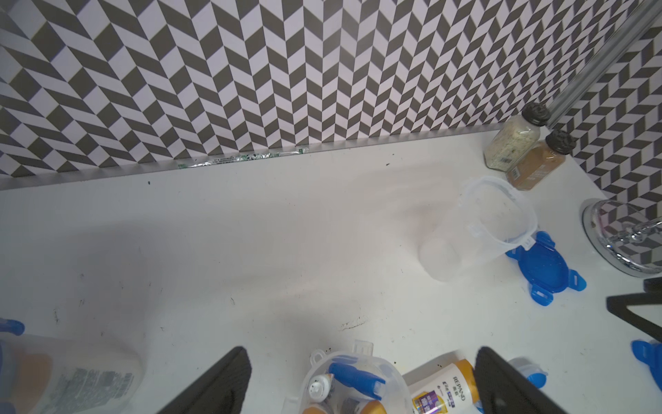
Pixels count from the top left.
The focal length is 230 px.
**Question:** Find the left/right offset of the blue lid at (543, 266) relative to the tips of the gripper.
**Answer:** right 310 millimeters

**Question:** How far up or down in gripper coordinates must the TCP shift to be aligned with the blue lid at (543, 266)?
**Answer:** down 141 millimeters

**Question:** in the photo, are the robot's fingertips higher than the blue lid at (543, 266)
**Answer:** no

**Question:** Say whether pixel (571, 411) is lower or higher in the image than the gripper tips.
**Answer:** lower

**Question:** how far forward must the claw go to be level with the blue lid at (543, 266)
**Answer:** 244 millimeters

